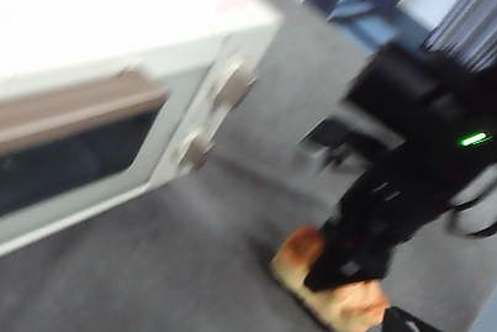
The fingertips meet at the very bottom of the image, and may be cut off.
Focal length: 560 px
Q: Could you tell me the side and height adjustment to line the gripper up with the oven at x=9, y=80 (inches)?
A: Move the gripper 3.1 in to the left and 1.1 in up.
Q: Where does the bread at x=344, y=310 sit laterally compared with the fingertips (inches)?
A: That's 5.7 in to the right.
Q: What is the forward (approach-axis) distance from the jaw tips to the bread at x=344, y=310 (inches)?
A: It's 12.3 in.
